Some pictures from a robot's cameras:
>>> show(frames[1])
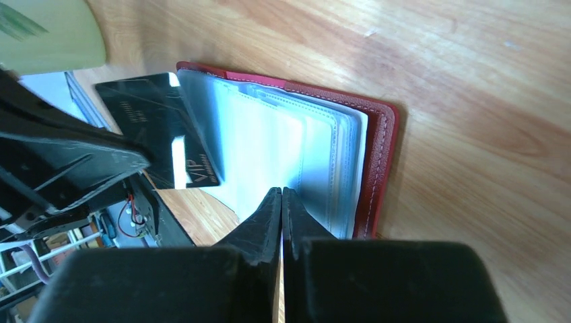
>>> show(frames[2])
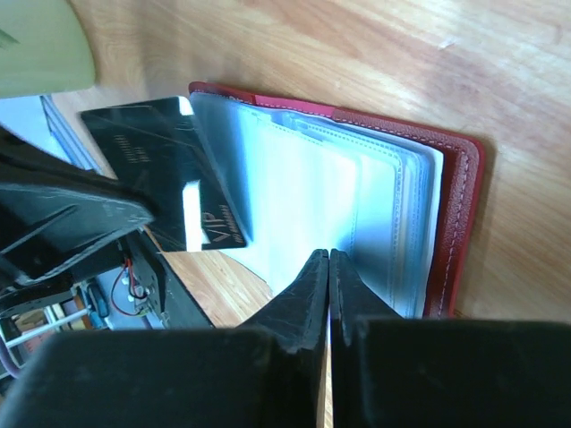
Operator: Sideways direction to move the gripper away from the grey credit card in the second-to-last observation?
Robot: right
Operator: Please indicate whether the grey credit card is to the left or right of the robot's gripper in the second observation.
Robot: left
